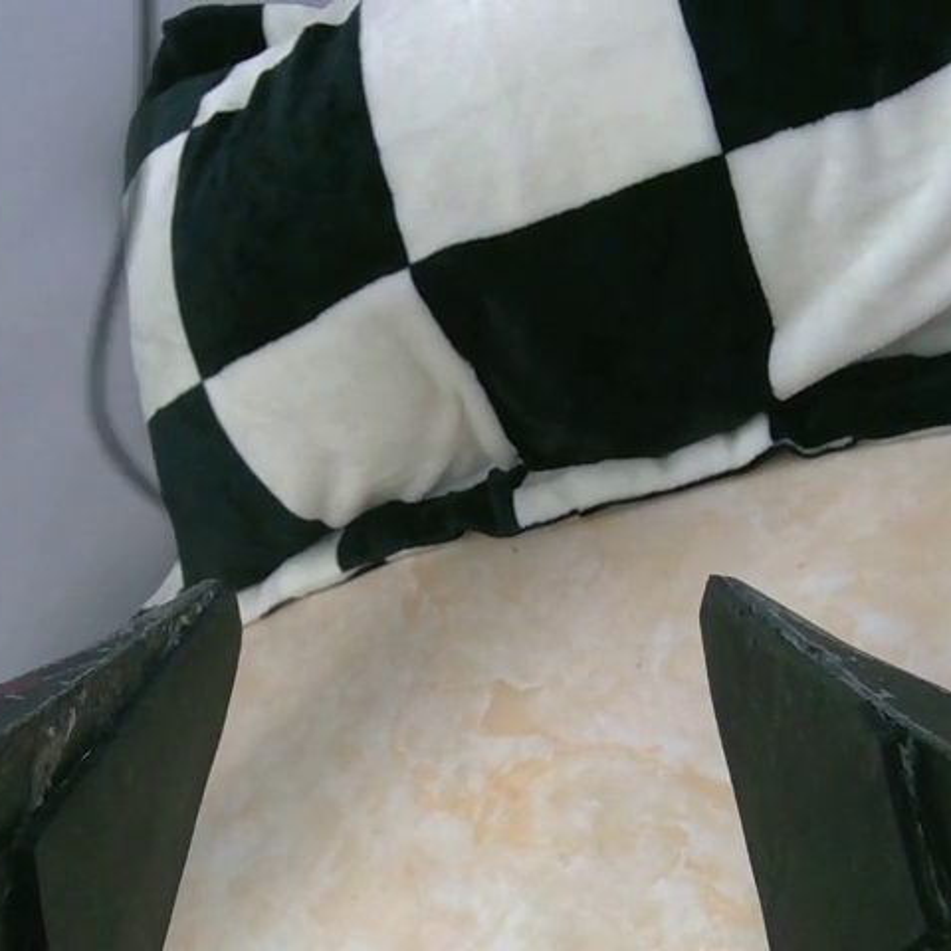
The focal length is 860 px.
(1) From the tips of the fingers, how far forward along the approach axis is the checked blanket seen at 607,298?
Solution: about 23.4cm
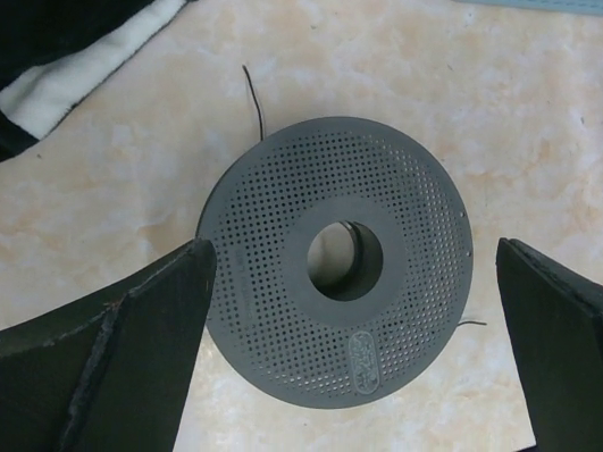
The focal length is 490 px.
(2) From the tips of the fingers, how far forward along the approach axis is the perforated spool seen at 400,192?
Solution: about 13.9cm
